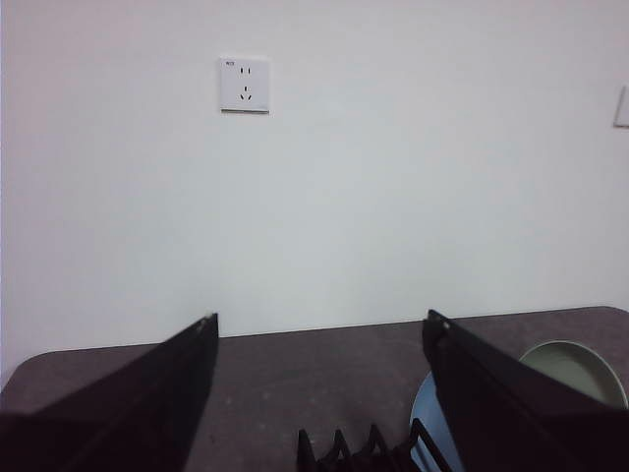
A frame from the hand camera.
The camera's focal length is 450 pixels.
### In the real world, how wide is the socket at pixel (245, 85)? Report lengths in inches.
I'd say 3.5 in.

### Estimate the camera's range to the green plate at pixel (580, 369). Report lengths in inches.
Estimated at 26.2 in.

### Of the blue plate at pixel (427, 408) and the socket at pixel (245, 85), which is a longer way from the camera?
The socket is further.

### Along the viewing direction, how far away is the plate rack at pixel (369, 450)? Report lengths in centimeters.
Roughly 63.3 cm.

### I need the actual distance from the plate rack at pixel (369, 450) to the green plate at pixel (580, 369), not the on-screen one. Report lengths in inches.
About 13.2 in.

